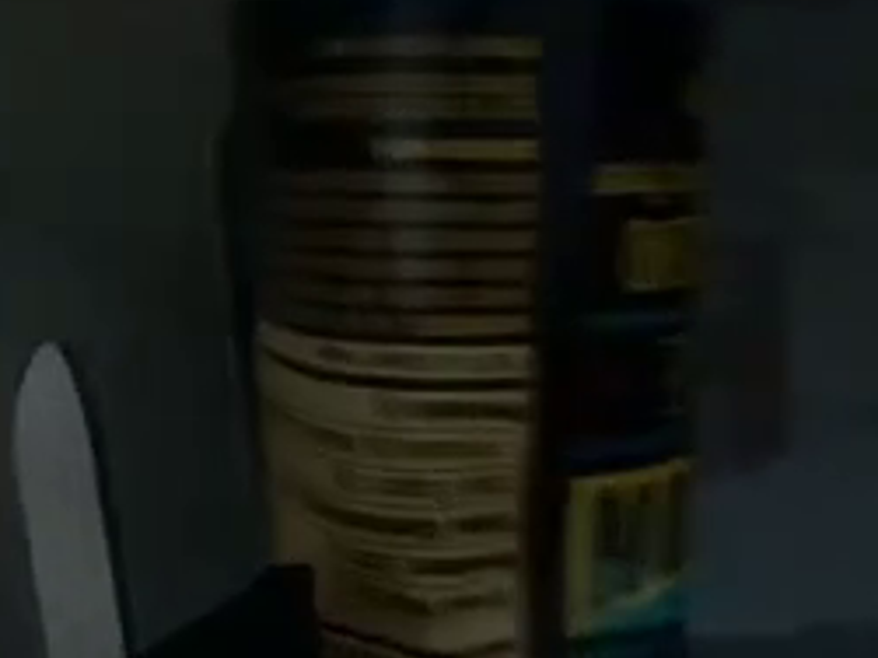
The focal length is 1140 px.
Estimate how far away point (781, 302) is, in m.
0.158
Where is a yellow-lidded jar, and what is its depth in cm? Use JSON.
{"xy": [459, 477], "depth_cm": 10.6}
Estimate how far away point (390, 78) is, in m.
0.101
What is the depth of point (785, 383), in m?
0.160
